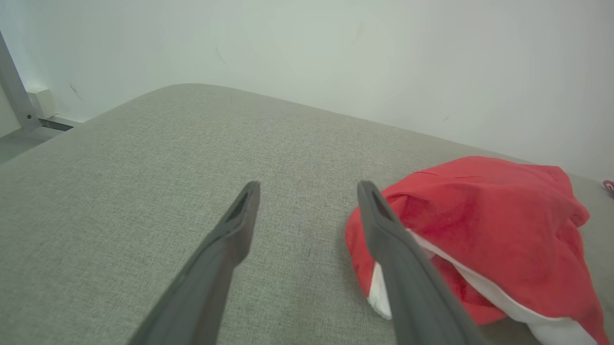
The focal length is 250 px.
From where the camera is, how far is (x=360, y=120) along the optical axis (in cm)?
45.4

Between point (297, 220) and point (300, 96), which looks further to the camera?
point (300, 96)

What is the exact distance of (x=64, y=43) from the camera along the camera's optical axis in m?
0.619

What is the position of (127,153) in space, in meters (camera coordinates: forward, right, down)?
(0.255, -0.193, -0.020)

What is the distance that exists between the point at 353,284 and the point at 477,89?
0.616m

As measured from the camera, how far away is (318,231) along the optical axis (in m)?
0.211

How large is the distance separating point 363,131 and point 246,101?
0.205 metres

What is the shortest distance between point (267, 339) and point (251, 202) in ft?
0.348

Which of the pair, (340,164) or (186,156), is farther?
(340,164)

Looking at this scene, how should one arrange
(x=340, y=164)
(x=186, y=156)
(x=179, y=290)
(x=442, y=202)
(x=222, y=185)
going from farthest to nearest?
(x=340, y=164), (x=186, y=156), (x=222, y=185), (x=442, y=202), (x=179, y=290)

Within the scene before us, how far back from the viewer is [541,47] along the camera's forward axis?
0.516 meters

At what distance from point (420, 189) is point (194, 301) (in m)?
0.161

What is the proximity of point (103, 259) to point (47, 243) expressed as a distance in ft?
0.152

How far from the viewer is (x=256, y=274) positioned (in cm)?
17.4

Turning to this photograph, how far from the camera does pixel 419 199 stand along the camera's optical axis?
172 mm

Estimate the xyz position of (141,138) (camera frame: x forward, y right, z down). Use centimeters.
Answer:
(28.3, -19.6, -4.1)

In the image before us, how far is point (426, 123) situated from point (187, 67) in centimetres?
64.1

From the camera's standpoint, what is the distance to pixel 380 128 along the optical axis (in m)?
0.435

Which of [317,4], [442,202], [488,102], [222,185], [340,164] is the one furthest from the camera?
[488,102]

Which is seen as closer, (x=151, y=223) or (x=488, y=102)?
(x=151, y=223)

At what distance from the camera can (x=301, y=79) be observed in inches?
24.31

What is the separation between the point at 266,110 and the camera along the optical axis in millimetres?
400

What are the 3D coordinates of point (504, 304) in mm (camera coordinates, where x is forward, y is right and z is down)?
(144, 125, 84)
